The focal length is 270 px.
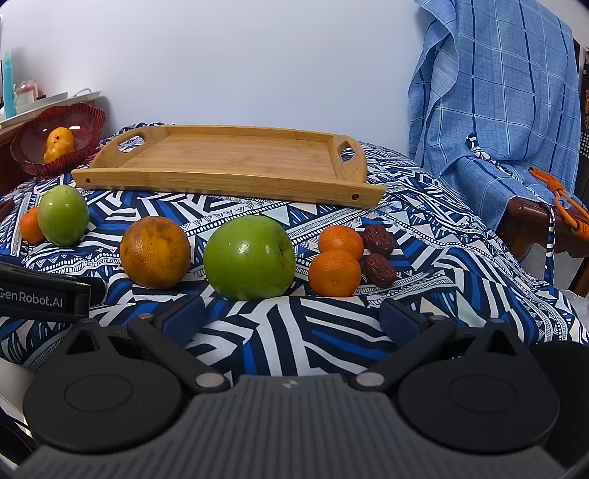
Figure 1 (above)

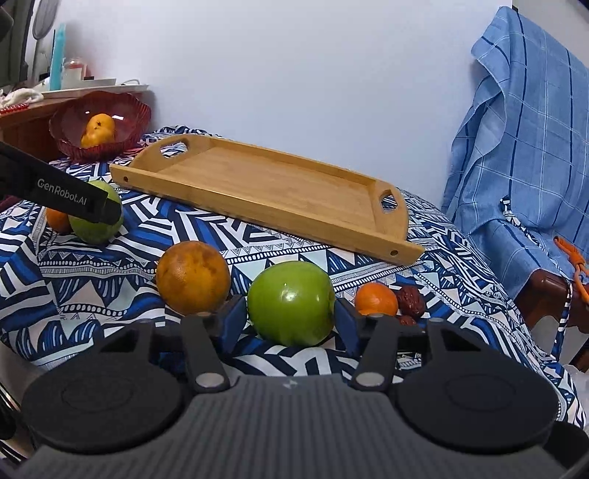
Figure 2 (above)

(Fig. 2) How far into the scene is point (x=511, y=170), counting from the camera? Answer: About 542 mm
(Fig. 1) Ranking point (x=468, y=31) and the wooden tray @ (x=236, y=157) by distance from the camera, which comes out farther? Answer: Point (x=468, y=31)
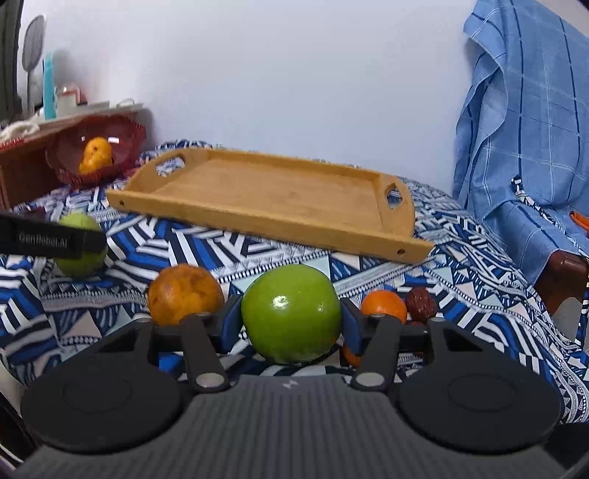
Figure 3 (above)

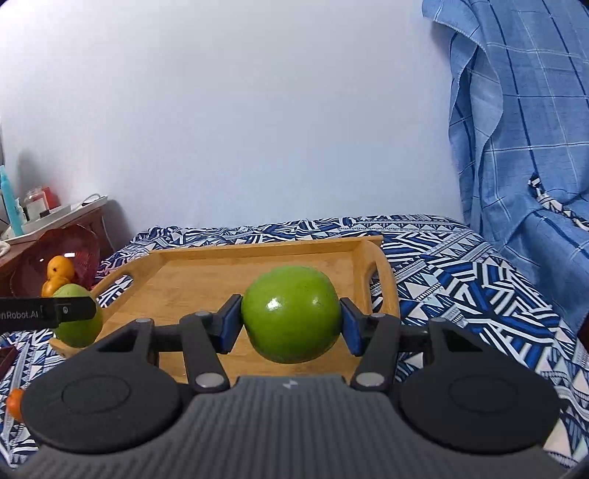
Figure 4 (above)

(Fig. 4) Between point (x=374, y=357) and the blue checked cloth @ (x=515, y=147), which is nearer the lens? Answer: Point (x=374, y=357)
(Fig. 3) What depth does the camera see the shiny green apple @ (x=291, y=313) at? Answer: About 111 mm
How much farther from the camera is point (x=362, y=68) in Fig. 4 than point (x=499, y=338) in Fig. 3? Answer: 346 mm
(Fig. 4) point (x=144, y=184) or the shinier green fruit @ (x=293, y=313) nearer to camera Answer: The shinier green fruit @ (x=293, y=313)
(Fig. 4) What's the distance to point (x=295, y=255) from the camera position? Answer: About 384 mm
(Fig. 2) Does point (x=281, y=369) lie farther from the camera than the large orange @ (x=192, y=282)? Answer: No
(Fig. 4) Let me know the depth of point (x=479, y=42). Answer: About 305 mm
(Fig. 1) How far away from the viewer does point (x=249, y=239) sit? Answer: About 154 mm
